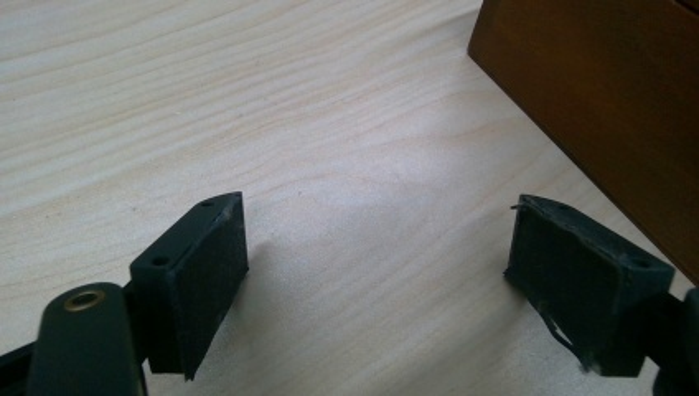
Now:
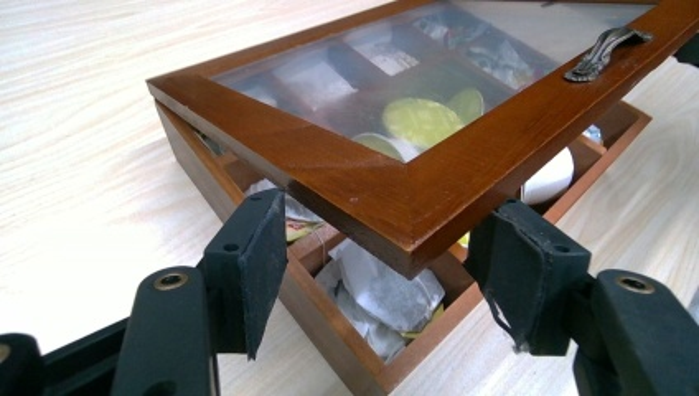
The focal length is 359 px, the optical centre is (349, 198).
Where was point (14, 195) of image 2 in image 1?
[237, 85]
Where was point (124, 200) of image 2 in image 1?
[399, 111]
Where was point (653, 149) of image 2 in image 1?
out of view
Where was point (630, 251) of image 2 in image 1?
out of view
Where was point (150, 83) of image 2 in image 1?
out of view
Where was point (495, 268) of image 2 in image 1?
on the gripper
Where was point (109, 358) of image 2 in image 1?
on the gripper
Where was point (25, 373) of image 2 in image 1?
on the gripper
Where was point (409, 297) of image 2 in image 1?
out of view
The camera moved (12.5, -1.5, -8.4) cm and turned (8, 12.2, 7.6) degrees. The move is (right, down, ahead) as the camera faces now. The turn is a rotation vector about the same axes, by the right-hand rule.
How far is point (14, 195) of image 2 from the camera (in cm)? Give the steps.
Match in image 1: (237, 85)
Lens distortion: small
With the camera's turn undone = (237, 85) rotated by (-8, -12.2, -7.6) degrees = (139, 152)
Disparity in x = 139 - 14 = 125 px
Pixels from centre = 139 - 349 = -210 px
Depth = (focal length * move right - pixels from centre * move ahead) / disparity = (359 * 12.5 - (-210) * (-8.4)) / 125 = (4487.5 - 1764) / 125 = 2723.5 / 125 = 21.8 cm
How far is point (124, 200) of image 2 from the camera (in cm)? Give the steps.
Match in image 1: (399, 111)
Lens distortion: small
With the camera's turn undone = (399, 111) rotated by (-8, -12.2, -7.6) degrees = (314, 162)
Disparity in x = 314 - 124 = 190 px
Pixels from centre = 314 - 349 = -35 px
Depth = (focal length * move right - pixels from centre * move ahead) / disparity = (359 * 12.5 - (-35) * (-8.4)) / 190 = (4487.5 - 294) / 190 = 4193.5 / 190 = 22.1 cm
